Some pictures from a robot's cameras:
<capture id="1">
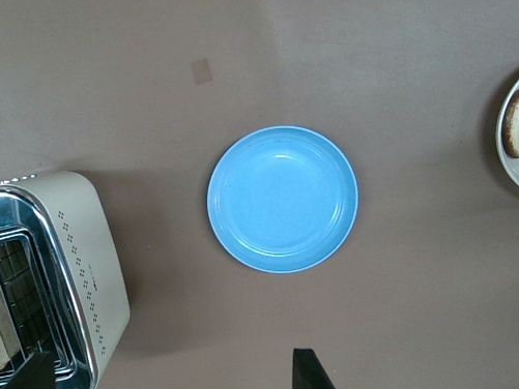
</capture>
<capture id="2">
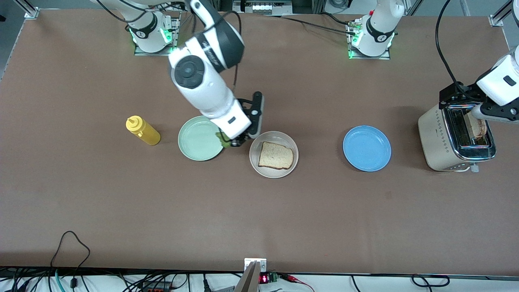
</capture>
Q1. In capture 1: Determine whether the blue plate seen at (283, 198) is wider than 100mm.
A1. yes

